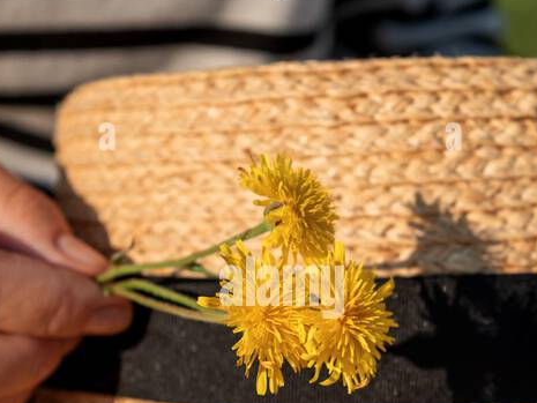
[INFO] the bouquet of yellow flowers located at (280,286) z distance from camera: 578 mm
[INFO] the straw hat located at (476,313) depth estimate: 607 mm
[INFO] the surface at (83,151) camera depth: 653 mm
[INFO] viewer distance to the surface at (187,211): 621 mm
[INFO] the surface at (449,81) distance from lens: 609 mm
[INFO] depth at the surface at (5,288): 597 mm
[INFO] the bouquet of yellow flowers located at (280,286) / the straw hat located at (476,313) distance: 62 mm
